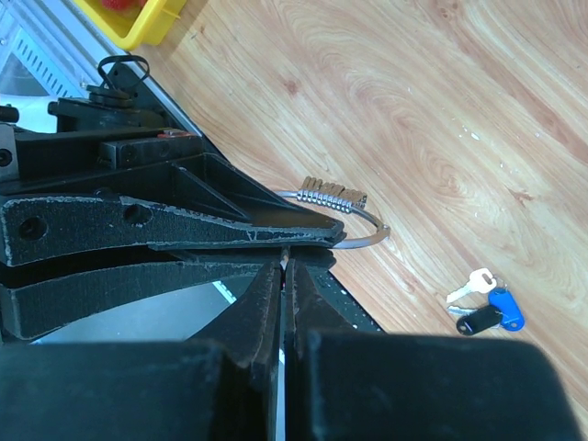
- Scanning this image right to left, as in Arabic, would you reach the blue key @ x=501, y=298 after or before the centre?
- Before.
- Viewing the camera frame through a mirror by mistake, on which side of the gripper would the long silver key @ x=481, y=284 seem to be, left or right?
- Left.
- Which edge of the long silver key @ x=481, y=284, left or right as the camera sees it, should a person grab to hold it at the end farthest from the gripper?
- Right.
